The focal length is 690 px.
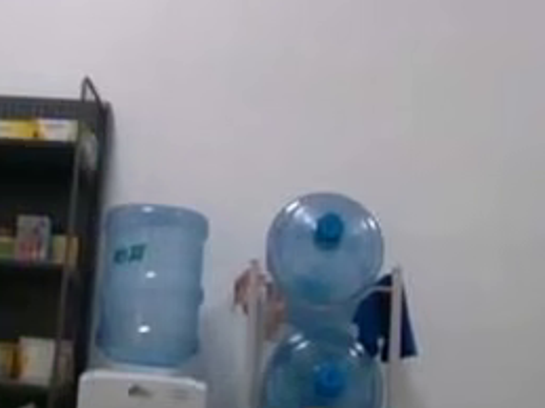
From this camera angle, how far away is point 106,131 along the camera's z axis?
205.9 centimetres

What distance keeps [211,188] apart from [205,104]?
258 mm

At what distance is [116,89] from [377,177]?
0.82 meters

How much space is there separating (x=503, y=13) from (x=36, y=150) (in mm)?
1415

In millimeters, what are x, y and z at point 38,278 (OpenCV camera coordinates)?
(-684, 217, 1932)

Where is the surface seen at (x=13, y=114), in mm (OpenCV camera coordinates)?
(-786, -276, 2017)

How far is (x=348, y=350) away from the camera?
1.68 meters

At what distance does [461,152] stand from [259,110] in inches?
23.20

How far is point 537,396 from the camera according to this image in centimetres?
202.5

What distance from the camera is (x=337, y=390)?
4.893 ft

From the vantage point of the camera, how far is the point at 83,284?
75.94 inches

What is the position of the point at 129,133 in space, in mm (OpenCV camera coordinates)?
(-436, -213, 2064)

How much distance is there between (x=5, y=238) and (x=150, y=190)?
0.46m

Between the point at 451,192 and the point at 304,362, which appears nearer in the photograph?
the point at 304,362

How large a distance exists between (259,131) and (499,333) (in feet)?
2.89

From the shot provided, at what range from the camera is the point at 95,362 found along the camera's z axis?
1.83m

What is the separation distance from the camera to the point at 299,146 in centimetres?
210.1

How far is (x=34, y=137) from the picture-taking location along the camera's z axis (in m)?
1.77

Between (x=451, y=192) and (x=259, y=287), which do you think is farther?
(x=451, y=192)

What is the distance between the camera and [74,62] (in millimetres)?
2091
